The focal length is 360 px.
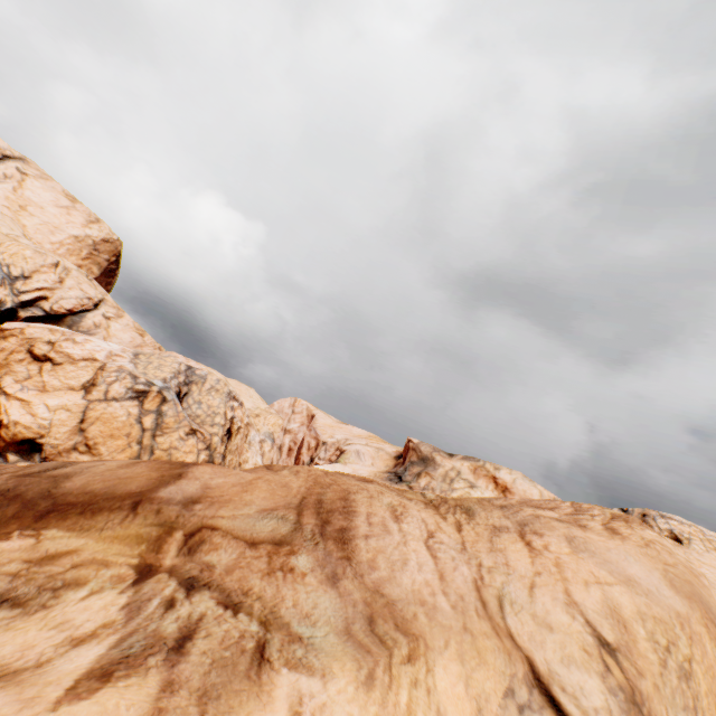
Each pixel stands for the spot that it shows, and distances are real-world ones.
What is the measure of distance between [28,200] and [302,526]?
2702 inches

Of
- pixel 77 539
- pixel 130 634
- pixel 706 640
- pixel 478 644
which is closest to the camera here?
pixel 130 634

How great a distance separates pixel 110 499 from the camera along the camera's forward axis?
5.01m

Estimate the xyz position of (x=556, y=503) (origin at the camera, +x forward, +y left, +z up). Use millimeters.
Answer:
(9242, -5127, -3769)

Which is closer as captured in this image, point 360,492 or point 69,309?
point 360,492

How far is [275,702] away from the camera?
8.34ft

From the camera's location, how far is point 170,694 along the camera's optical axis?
226 cm

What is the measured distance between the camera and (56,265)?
1177 inches

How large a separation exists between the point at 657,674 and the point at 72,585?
24.3 feet

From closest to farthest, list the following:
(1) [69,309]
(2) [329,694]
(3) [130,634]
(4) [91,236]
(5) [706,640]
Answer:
1. (2) [329,694]
2. (3) [130,634]
3. (5) [706,640]
4. (1) [69,309]
5. (4) [91,236]

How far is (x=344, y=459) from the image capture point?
39.8 meters

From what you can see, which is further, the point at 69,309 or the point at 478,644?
the point at 69,309

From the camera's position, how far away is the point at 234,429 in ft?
126

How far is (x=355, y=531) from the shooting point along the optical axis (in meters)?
5.78

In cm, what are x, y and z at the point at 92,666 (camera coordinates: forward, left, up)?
(237, 176, -204)

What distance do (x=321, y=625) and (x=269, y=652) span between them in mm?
769

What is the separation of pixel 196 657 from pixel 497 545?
20.0ft

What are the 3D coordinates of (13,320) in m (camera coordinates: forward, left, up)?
(27.48, 26.41, 2.88)

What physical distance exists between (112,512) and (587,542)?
27.2ft

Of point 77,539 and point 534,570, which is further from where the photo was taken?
point 534,570

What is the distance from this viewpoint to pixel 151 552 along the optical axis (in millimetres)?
4652

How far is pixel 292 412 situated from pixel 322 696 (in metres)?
51.8

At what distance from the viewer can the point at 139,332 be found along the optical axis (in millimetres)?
36625
